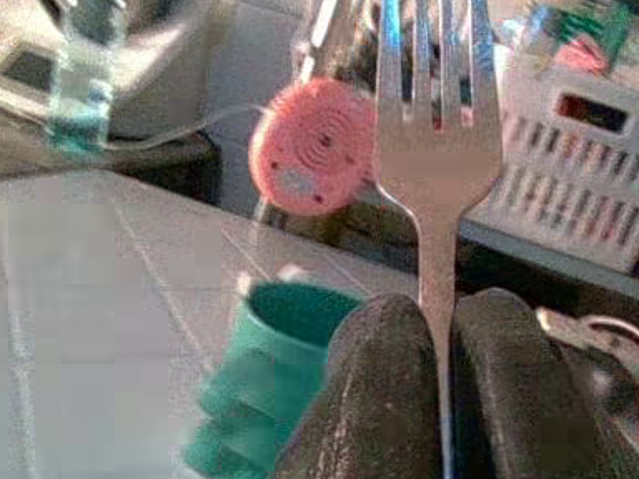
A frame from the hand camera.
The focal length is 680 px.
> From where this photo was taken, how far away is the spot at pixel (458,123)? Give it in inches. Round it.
Roughly 5 in from the viewpoint.
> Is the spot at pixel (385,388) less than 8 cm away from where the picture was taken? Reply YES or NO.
YES
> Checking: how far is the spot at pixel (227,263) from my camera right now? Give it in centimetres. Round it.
It's 65 cm away.
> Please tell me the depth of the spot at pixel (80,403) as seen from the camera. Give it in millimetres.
Approximately 361 mm.
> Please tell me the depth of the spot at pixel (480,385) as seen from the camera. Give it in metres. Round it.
Its depth is about 0.07 m.
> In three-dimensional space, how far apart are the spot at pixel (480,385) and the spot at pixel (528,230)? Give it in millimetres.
Estimated: 711 mm.
